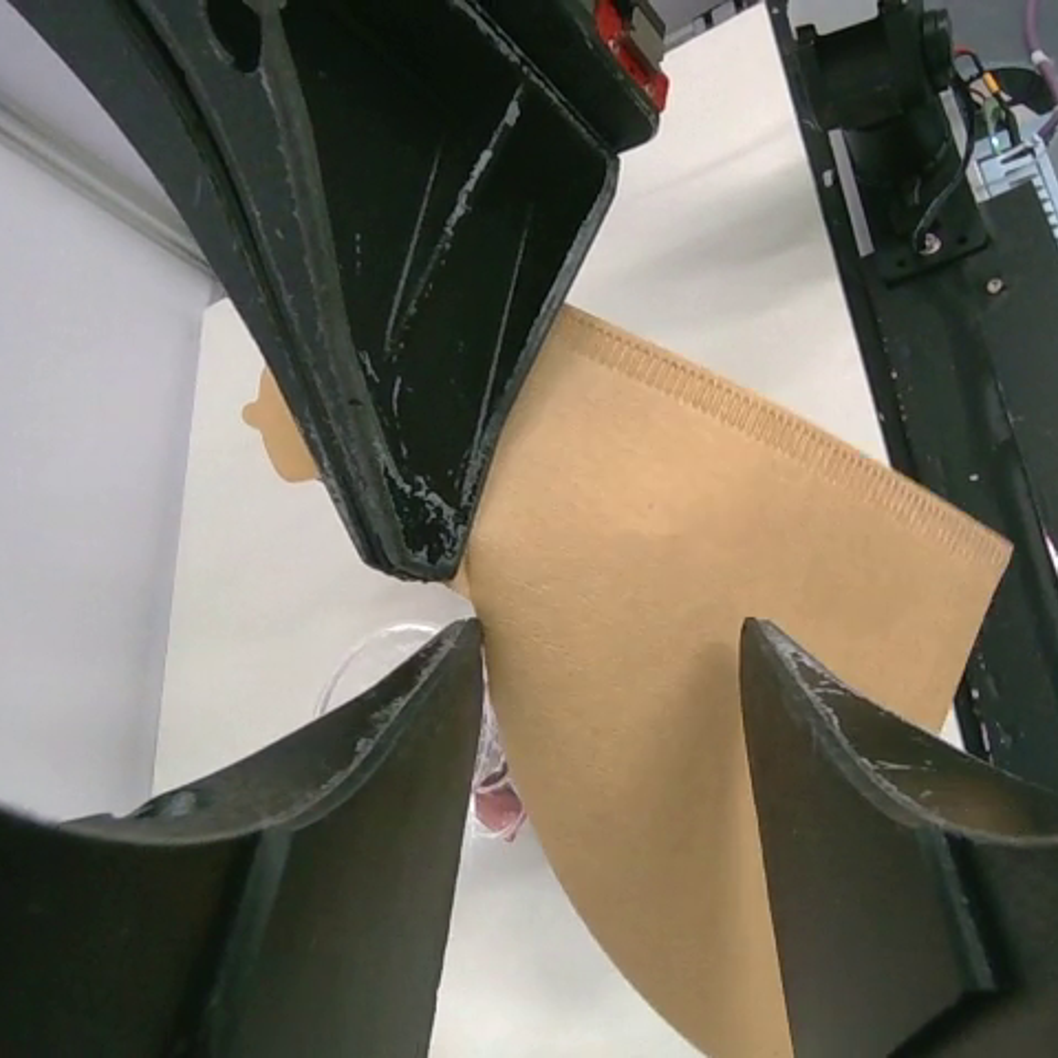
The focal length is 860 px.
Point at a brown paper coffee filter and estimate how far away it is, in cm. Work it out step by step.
Position in the image: (664, 508)
Edge pixels: (573, 901), (796, 417)
Apparent size = √((796 − 573)² + (901 − 417)²) = 533 px
Physical size ≈ 10.0 cm
Depth = focal length × physical size / apparent size = 860 × 10.0 / 533 = 16.1 cm
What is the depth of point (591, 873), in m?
0.161
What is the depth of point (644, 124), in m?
0.148
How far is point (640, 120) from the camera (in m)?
0.147
